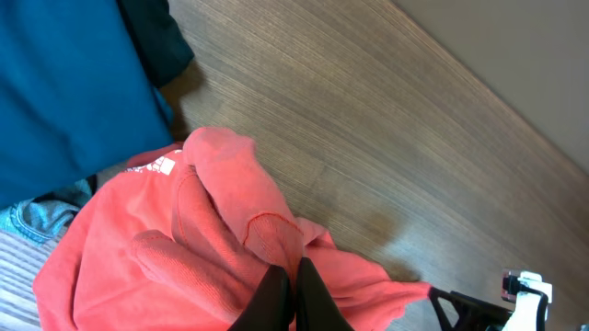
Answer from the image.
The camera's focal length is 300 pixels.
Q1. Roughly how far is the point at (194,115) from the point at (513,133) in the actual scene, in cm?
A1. 56.3 cm

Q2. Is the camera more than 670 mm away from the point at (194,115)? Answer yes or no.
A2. no

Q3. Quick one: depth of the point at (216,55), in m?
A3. 0.380 m

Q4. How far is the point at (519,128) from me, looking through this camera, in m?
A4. 0.556 m

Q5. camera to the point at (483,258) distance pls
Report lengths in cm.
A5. 52.5 cm

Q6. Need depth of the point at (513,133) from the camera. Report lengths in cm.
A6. 55.1 cm

